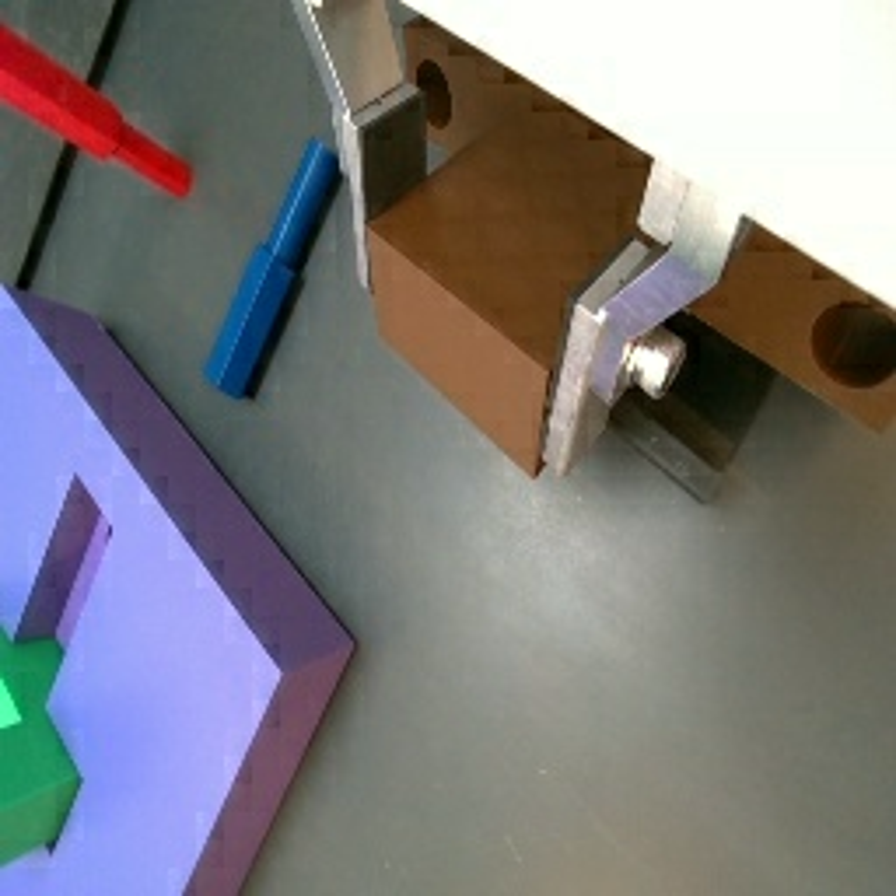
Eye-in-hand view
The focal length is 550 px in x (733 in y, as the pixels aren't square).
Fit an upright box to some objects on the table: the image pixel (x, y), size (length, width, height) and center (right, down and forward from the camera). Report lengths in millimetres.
blue peg: [271, 271]; [98, 18, 21]; [-81, -62, 262] mm

